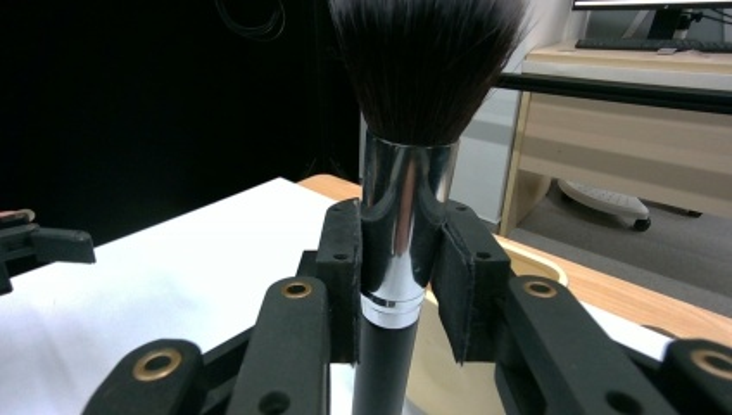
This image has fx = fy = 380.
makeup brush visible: Yes
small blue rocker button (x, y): No small blue rocker button in view
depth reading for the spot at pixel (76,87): 1.077 metres
